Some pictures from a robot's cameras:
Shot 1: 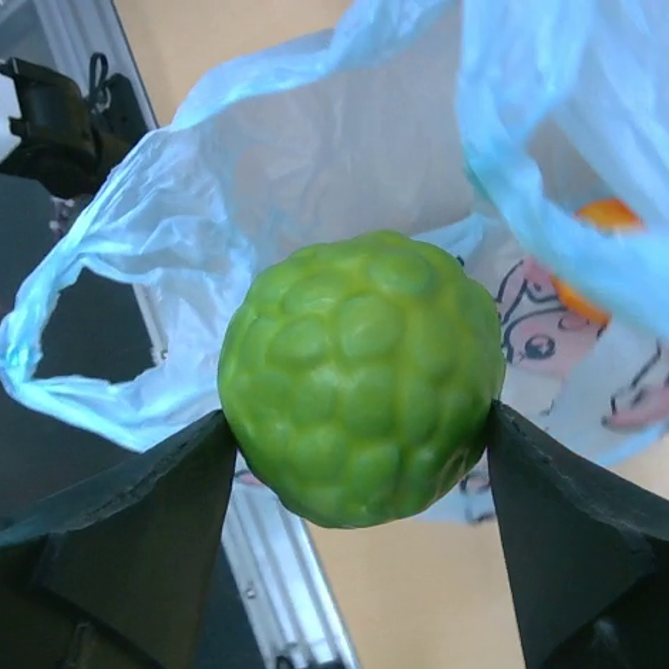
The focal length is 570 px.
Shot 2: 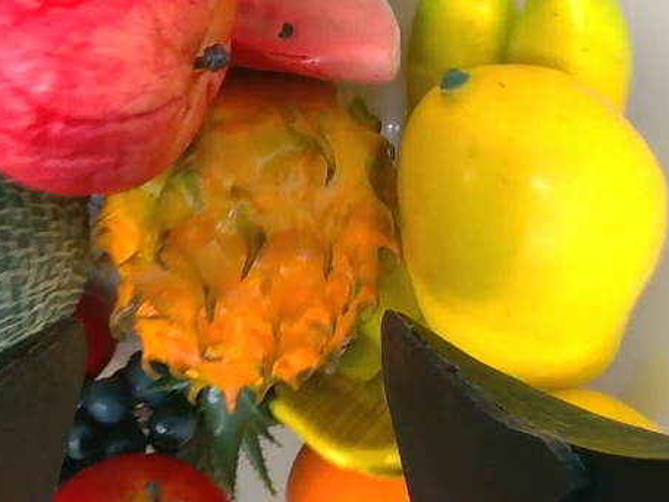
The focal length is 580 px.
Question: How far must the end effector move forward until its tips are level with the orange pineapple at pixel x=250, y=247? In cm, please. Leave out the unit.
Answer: 1.5

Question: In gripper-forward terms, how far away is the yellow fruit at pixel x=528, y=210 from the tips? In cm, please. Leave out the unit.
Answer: 1.2

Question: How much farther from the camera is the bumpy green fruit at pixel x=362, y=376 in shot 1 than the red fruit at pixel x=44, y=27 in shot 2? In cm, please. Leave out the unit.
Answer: 2.7

